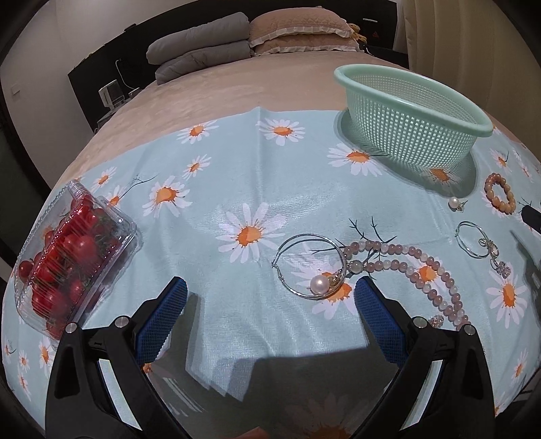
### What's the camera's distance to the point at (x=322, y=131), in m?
0.230 m

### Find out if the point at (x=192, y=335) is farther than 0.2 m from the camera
Nope

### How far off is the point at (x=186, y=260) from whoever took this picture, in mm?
144 mm

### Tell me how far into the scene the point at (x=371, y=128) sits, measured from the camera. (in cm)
18.1 cm

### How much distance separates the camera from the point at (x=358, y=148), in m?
0.204 m

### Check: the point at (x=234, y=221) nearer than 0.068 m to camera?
Nope

